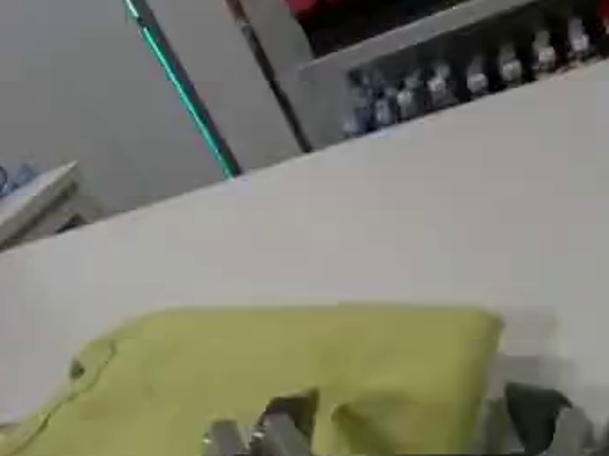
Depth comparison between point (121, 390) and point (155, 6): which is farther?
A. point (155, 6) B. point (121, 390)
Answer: A
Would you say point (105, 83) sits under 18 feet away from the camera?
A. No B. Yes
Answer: B
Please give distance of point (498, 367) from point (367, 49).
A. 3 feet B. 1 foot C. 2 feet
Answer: A
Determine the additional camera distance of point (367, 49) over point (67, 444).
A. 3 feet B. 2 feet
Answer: A
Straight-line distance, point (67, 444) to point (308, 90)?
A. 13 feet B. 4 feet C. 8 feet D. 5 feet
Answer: B
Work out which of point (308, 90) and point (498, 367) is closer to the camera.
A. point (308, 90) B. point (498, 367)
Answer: B
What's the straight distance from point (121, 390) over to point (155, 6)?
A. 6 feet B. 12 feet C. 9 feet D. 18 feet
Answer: A
